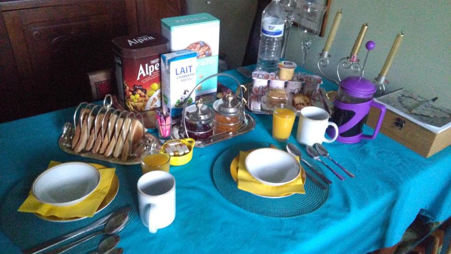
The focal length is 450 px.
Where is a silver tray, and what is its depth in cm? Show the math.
Location: (130, 161)
Edge pixels: (58, 142), (157, 141)
Size in pixels = sqrt((157 - 58)^2 + (142 - 141)^2) = 99 px
True size ≈ 33.0 cm
Distance from the camera = focal length * true size / size in pixels = 450 * 33.0 / 99 = 150.0 cm
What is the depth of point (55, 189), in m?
1.29
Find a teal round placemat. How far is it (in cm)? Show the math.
Location: (265, 203)
Edge pixels: (212, 170), (317, 208)
Size in pixels = sqrt((317 - 212)^2 + (208 - 170)^2) = 112 px
True size ≈ 33.4 cm
Distance from the camera = focal length * true size / size in pixels = 450 * 33.4 / 112 = 134.2 cm
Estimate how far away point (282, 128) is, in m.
1.57
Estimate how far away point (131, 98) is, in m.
1.62
